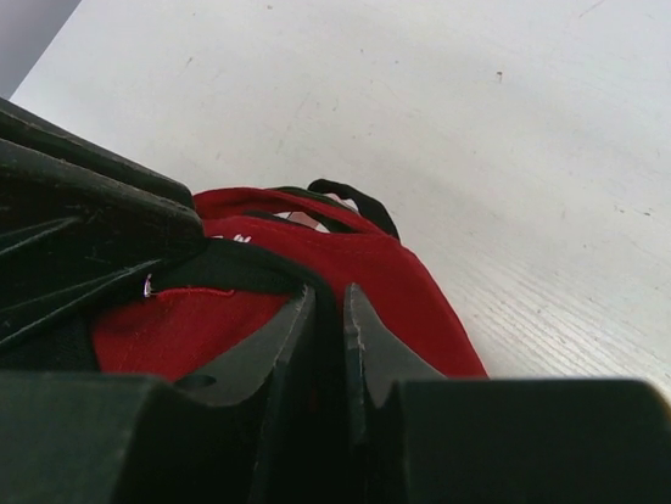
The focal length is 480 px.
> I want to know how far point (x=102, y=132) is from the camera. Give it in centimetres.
It's roughly 51.6 centimetres from the lens.
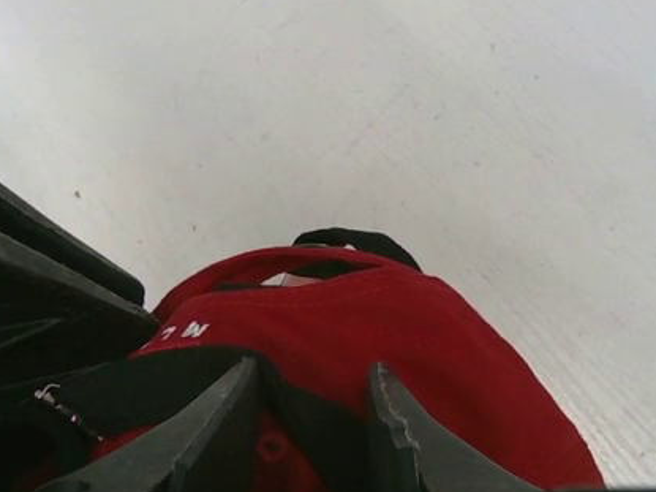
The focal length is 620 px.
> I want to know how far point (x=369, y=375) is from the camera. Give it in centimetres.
It's roughly 14.5 centimetres from the lens.
